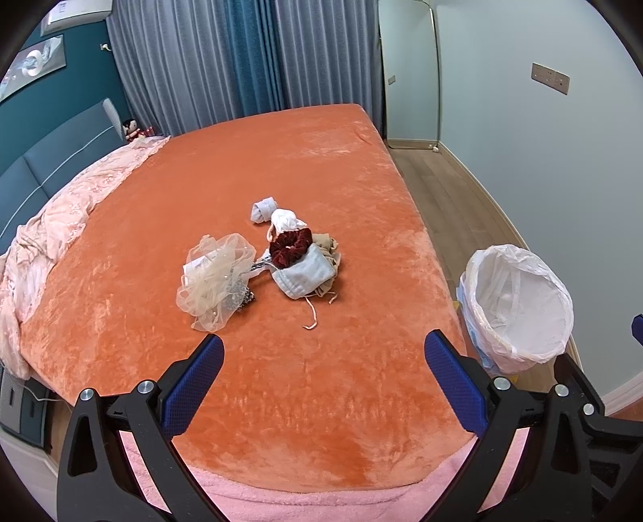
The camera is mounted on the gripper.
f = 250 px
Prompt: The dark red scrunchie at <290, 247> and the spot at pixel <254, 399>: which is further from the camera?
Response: dark red scrunchie at <290, 247>

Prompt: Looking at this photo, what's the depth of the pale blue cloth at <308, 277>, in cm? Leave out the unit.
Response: 39.4

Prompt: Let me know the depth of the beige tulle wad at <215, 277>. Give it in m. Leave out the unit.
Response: 0.399

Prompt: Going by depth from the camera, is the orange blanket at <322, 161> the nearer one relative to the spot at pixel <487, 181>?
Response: Yep

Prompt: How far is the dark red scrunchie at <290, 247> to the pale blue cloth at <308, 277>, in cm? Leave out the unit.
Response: 6.4

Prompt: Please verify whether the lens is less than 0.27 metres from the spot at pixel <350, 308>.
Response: Nope

